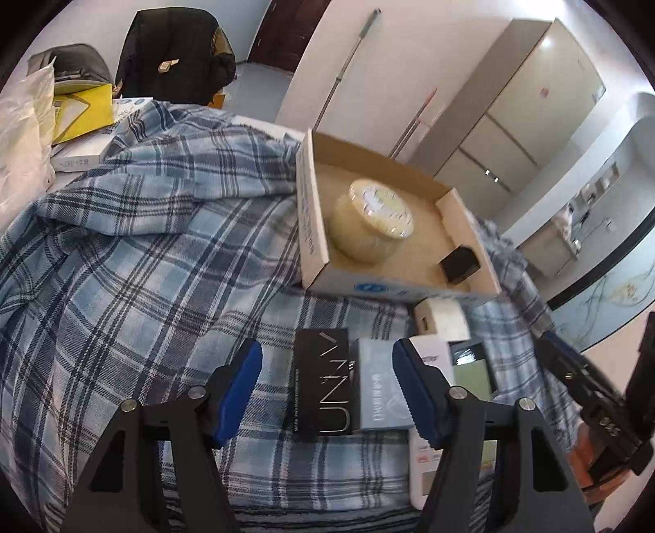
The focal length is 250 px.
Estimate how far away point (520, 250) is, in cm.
156.5
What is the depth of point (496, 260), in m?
0.339
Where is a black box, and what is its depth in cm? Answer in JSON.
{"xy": [323, 390], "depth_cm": 13.4}
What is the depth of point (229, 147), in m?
0.214
